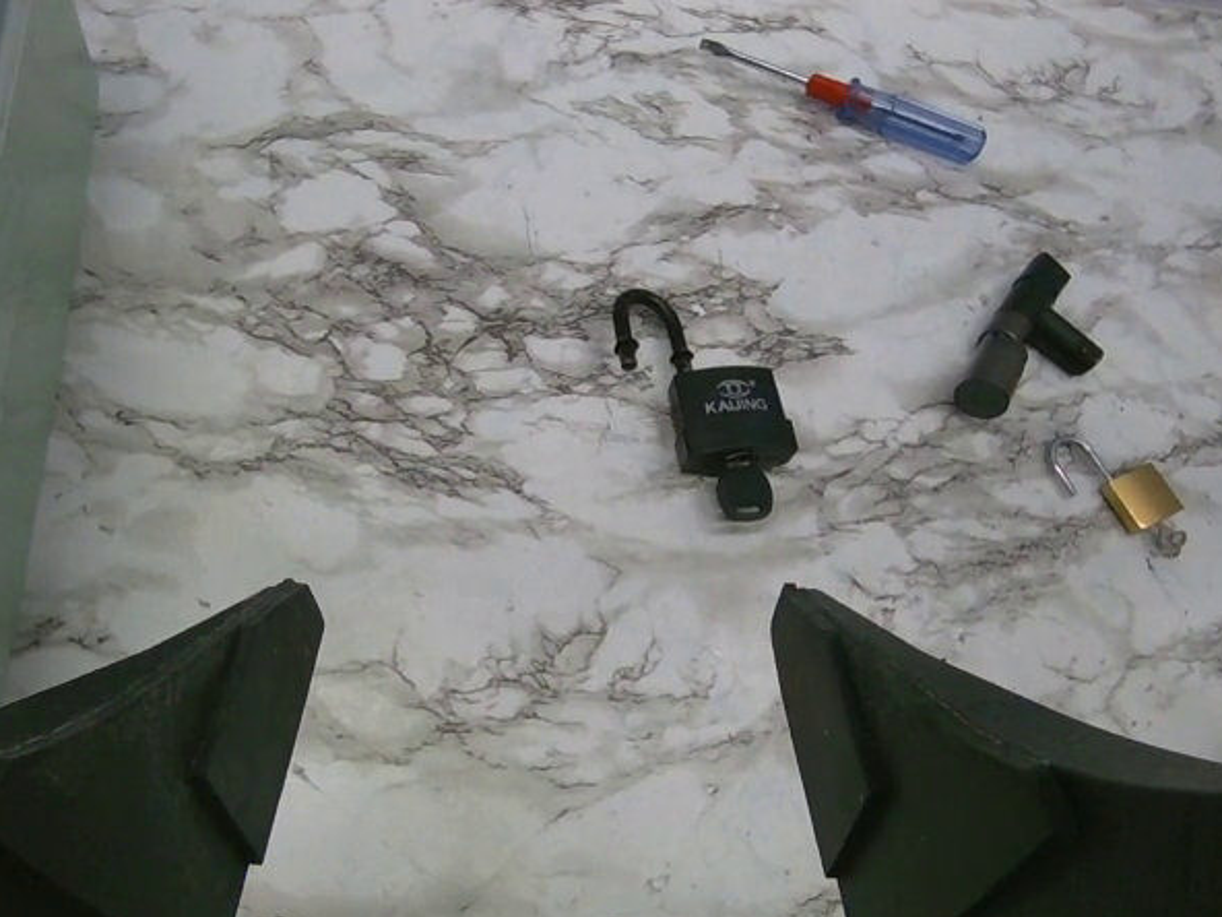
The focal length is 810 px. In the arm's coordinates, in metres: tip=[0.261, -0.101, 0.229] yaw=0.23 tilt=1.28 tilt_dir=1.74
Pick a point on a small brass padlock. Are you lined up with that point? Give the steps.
Small brass padlock: at (1144, 494)
Spot straight below the gripper: (470, 742)
Offset right in the image ≈ 0.362 m
Offset up in the image ≈ 0.136 m
Image right, in the arm's axes = (cos(yaw), sin(yaw)) = (cos(0.23), sin(0.23)) = (0.974, 0.228)
Image up, in the arm's axes = (-sin(yaw), cos(yaw)) = (-0.228, 0.974)
Move = offset right · image right + offset up · image up = 0.362 · (0.974, 0.228) + 0.136 · (-0.228, 0.974) = (0.322, 0.215) m
Goal = tip + move = (0.261, -0.101) + (0.322, 0.215) = (0.583, 0.114) m
Distance to move = √(0.322² + 0.215²) = 0.387 m
Lined up (within 0.02 m)? 0.387 ≥ 0.02, so no
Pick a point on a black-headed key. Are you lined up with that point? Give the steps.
Black-headed key: at (742, 492)
Spot straight below the gripper: (470, 742)
Offset right in the image ≈ 0.120 m
Offset up in the image ≈ 0.115 m
Image right, in the arm's axes = (cos(yaw), sin(yaw)) = (cos(0.23), sin(0.23)) = (0.974, 0.228)
Image up, in the arm's axes = (-sin(yaw), cos(yaw)) = (-0.228, 0.974)
Move = offset right · image right + offset up · image up = 0.120 · (0.974, 0.228) + 0.115 · (-0.228, 0.974) = (0.091, 0.139) m
Goal = tip + move = (0.261, -0.101) + (0.091, 0.139) = (0.352, 0.038) m
Distance to move = √(0.091² + 0.139²) = 0.166 m
Lined up (within 0.02 m)? 0.166 ≥ 0.02, so no
